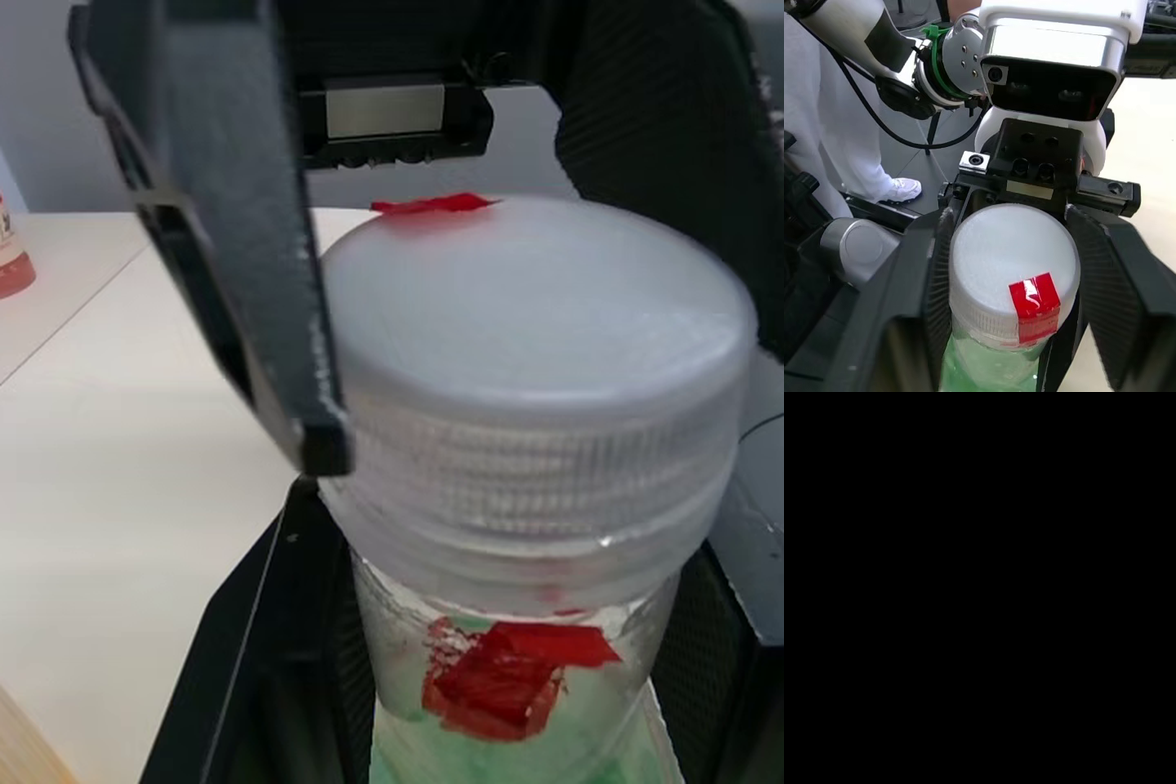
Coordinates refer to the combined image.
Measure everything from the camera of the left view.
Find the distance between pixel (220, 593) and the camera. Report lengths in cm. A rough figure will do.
Estimated at 6 centimetres.

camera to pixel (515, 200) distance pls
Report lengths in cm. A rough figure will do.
Pixel (515, 200) sits about 6 centimetres away.

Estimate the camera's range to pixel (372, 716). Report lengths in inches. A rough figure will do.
Close to 3 inches.

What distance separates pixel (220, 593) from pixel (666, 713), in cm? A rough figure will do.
Looks like 5 centimetres.

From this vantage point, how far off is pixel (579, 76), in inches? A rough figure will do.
The depth is 3 inches.

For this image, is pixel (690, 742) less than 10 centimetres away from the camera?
yes

